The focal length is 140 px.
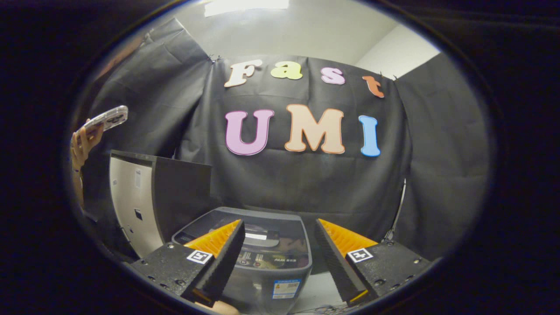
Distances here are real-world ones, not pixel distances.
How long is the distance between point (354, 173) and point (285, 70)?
3.118 ft

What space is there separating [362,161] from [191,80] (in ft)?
4.44

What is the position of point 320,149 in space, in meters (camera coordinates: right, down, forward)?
(0.207, -0.086, 0.779)

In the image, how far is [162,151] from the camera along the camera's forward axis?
633 mm

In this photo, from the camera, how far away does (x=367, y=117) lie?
801 millimetres

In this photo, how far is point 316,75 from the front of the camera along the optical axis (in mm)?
840

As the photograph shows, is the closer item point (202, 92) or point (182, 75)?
point (182, 75)

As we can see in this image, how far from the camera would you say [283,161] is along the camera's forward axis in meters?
0.79

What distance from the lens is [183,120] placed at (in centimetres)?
74.2

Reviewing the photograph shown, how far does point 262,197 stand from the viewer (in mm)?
781

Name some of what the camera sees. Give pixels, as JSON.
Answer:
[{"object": "grey top-loading plastic washing machine", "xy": [262, 258]}, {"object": "clear-cased phone", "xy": [107, 118]}, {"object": "dark cabinet", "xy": [175, 197]}]

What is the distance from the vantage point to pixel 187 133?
80.2 centimetres

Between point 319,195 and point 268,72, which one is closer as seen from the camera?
point 319,195

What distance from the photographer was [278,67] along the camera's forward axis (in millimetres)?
865

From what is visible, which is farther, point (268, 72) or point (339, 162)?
point (268, 72)

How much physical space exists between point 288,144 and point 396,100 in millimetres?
1044

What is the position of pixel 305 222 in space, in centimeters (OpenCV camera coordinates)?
(12.7, 39.0, 75.3)

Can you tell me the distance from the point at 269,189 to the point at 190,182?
1.474 feet
